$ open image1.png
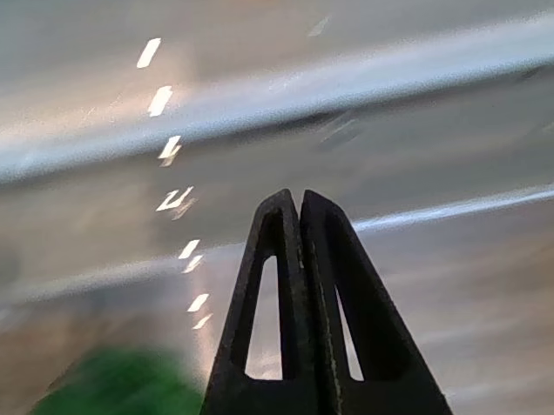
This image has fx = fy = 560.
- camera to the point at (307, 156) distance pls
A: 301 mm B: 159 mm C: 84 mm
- A
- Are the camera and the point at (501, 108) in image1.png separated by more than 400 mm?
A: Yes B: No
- B
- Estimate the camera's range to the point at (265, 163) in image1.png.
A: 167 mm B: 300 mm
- B
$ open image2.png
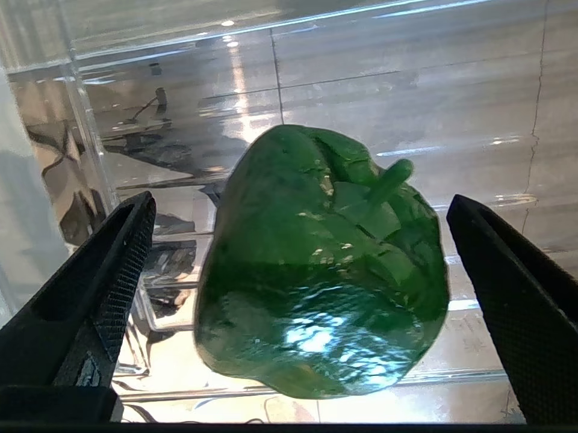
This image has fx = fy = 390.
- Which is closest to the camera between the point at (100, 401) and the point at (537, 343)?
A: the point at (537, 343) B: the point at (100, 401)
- B
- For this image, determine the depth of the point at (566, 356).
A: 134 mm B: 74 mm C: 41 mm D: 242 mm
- B
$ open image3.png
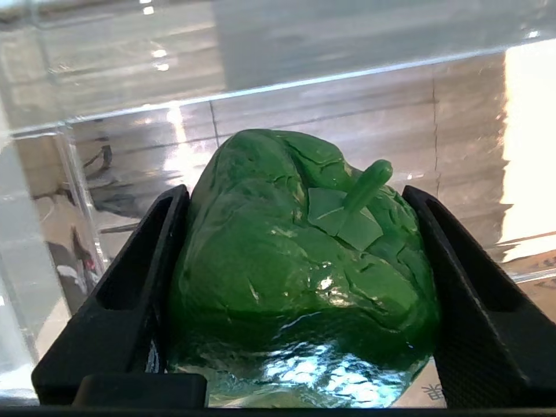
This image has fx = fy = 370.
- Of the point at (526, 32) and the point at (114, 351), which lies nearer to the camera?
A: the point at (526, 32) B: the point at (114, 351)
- B
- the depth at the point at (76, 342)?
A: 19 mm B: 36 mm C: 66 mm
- C
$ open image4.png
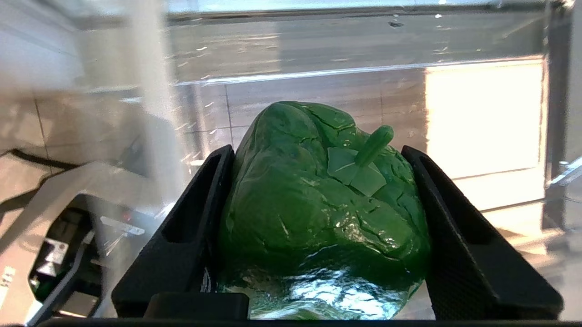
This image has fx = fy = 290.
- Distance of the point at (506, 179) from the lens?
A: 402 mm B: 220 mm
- A
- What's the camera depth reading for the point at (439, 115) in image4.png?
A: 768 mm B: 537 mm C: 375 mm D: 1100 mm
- C
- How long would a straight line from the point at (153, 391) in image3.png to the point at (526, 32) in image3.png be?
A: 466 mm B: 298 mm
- B
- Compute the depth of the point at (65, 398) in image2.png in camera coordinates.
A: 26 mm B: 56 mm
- B
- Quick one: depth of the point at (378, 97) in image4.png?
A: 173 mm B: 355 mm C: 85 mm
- B
